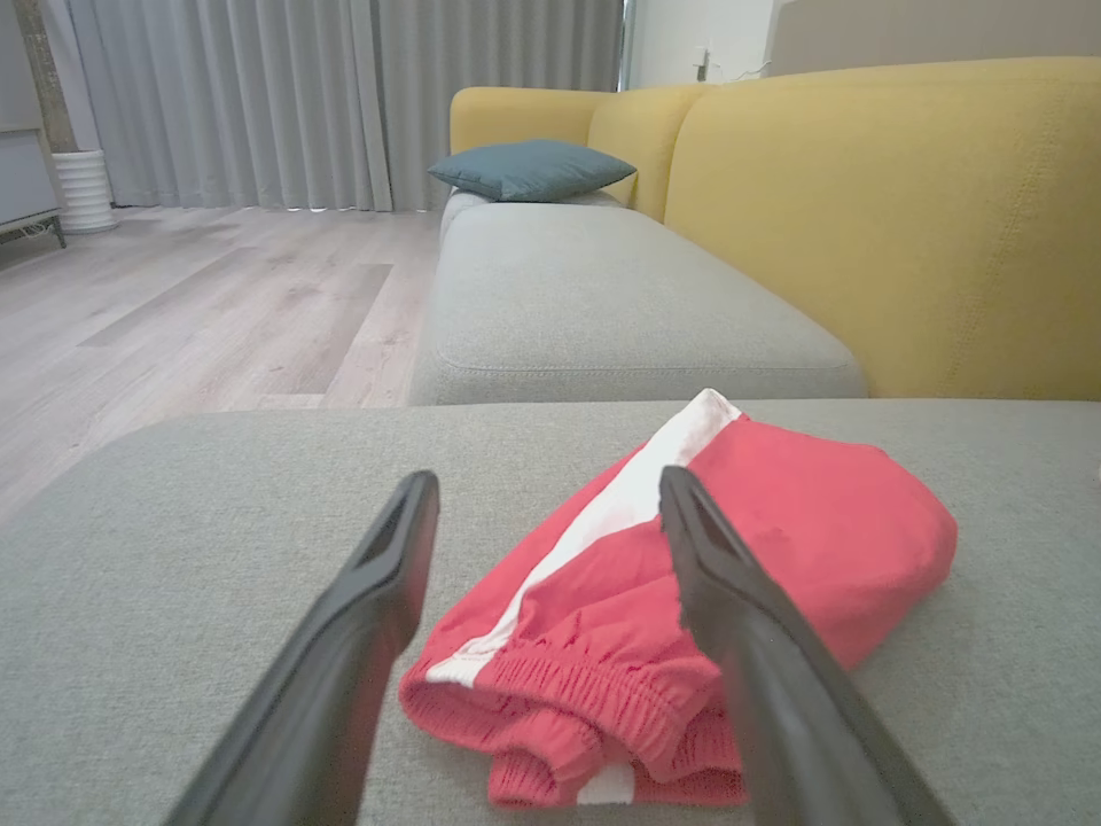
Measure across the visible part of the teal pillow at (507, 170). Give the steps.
Real size ≈ 65.4 cm
Edge pixels: (429, 170), (635, 170)
Size in the image = 635 - 429 = 206 px
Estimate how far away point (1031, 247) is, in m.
0.557
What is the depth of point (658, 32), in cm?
254.8
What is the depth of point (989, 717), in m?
0.220
